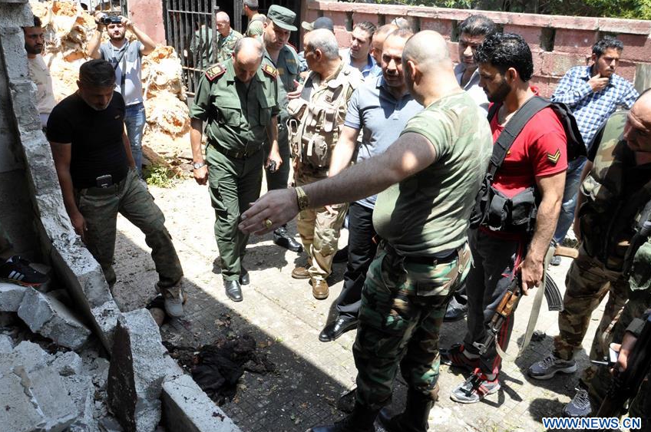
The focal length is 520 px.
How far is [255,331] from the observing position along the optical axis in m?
3.94

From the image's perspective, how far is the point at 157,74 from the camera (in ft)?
26.1

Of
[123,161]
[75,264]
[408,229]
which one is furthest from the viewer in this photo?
[123,161]

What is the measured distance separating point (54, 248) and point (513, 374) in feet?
10.4

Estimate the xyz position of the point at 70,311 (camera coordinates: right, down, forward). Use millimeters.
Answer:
(-1565, 584, 3149)

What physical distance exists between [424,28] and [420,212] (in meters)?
5.18

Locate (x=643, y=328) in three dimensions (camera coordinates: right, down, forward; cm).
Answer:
(136, 48, 224)

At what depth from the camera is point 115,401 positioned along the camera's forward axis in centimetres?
257

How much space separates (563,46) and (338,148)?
11.9 feet

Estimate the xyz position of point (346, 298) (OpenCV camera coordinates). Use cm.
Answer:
(16, 63, 398)

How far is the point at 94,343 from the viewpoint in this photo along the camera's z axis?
3012 mm

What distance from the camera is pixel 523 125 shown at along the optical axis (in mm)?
2835

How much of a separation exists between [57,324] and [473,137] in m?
2.43

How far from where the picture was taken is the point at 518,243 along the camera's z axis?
308cm

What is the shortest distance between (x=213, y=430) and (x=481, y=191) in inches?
76.6

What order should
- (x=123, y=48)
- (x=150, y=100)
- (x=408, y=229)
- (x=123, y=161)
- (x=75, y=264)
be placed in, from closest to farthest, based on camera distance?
1. (x=408, y=229)
2. (x=75, y=264)
3. (x=123, y=161)
4. (x=123, y=48)
5. (x=150, y=100)

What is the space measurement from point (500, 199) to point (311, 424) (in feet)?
5.69

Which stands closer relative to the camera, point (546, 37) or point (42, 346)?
point (42, 346)

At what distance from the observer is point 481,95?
385 centimetres

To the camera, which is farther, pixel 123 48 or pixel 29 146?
pixel 123 48

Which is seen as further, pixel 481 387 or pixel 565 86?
pixel 565 86

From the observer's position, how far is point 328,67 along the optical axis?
14.0 feet

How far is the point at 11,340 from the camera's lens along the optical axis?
2.89 m
